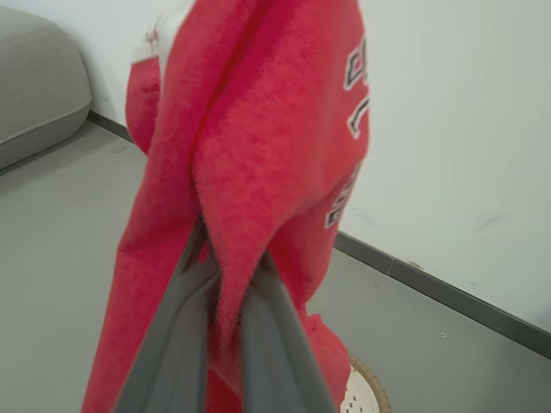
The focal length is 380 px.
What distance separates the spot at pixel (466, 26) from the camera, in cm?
roughly 37.3 cm
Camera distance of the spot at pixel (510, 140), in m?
roughly 0.401 m
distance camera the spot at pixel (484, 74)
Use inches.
roughly 15.1 in
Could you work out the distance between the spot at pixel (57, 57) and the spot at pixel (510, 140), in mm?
roughly 660 mm
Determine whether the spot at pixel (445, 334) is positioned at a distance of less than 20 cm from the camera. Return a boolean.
false
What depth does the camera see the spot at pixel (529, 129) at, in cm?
roughly 38.7 cm
